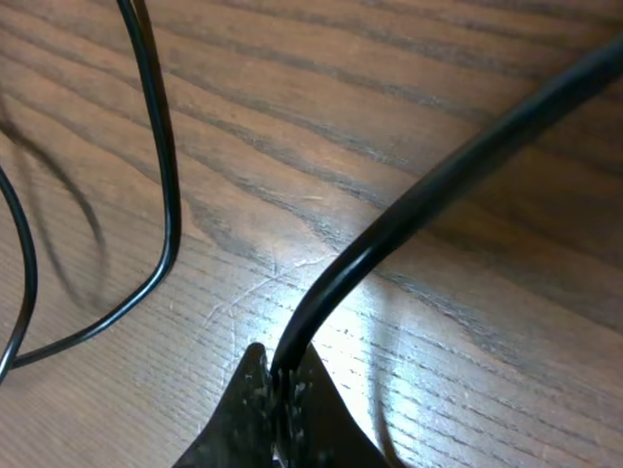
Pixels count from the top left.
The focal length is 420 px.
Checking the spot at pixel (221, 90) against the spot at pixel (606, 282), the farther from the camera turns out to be the spot at pixel (221, 90).
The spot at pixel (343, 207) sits 13 cm from the camera.
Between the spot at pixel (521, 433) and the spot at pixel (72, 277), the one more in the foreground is the spot at pixel (521, 433).
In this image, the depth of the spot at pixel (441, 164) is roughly 11 cm.
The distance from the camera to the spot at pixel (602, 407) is 11 cm.
